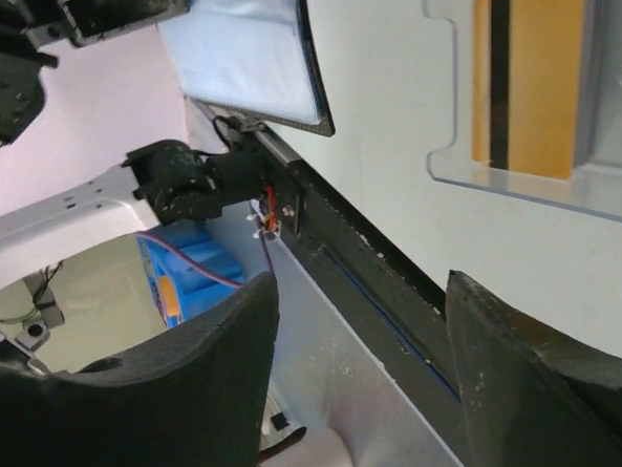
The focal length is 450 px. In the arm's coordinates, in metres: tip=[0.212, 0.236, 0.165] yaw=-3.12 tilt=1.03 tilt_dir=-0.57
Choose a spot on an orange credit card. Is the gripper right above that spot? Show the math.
Orange credit card: at (538, 75)
Spot straight below the gripper: (604, 195)
Gap right in the picture ≈ -0.025 m
Gap up in the picture ≈ 0.059 m
Picture right, in the arm's axes = (cos(yaw), sin(yaw)) = (cos(-3.12), sin(-3.12)) = (-1.000, -0.022)
Picture up, in the arm's axes = (-sin(yaw), cos(yaw)) = (0.022, -1.000)
Move = gap right * picture right + gap up * picture up = -0.025 * (-1.000, -0.022) + 0.059 * (0.022, -1.000) = (0.026, -0.058) m
New position = tip + move = (0.212, 0.236) + (0.026, -0.058) = (0.238, 0.178) m
Distance to move = sqrt(0.026^2 + (-0.058)^2) = 0.064 m
Lined up (within 0.02 m)? 0.064 >= 0.02, so no
